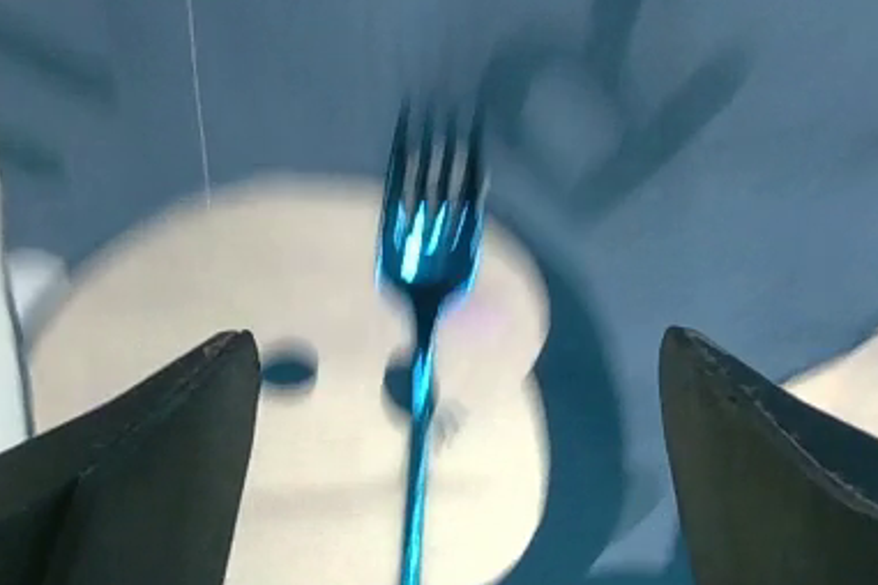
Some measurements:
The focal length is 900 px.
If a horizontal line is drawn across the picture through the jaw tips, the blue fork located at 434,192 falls above it.
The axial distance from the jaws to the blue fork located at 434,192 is 65 mm.
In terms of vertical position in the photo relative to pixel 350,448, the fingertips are further up.
